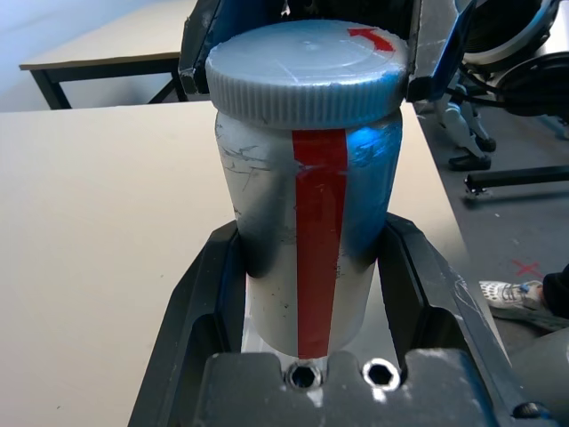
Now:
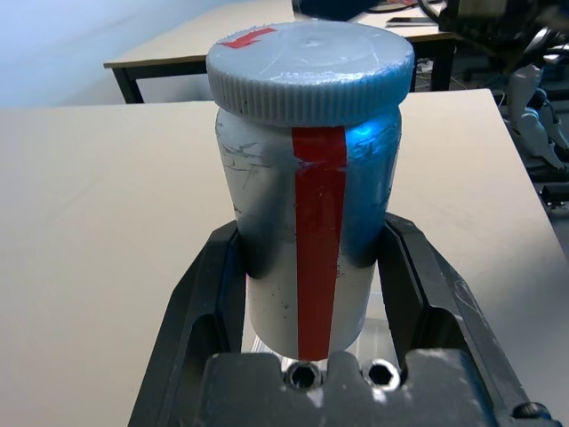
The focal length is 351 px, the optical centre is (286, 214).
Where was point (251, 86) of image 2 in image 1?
moved
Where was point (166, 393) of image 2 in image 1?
on the gripper
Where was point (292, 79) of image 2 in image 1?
moved
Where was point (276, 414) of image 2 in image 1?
on the gripper
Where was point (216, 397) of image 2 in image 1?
on the gripper
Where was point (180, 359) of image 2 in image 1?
on the gripper
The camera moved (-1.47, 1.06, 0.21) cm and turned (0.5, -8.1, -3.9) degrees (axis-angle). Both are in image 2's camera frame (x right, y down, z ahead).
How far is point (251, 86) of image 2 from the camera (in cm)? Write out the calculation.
Same point in image 1: it moved, so can't triangulate
Depth ≈ 7.9 cm
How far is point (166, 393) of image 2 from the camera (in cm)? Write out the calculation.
Same point in image 1: it moves with the camera, so can't triangulate
Depth ≈ 6.6 cm
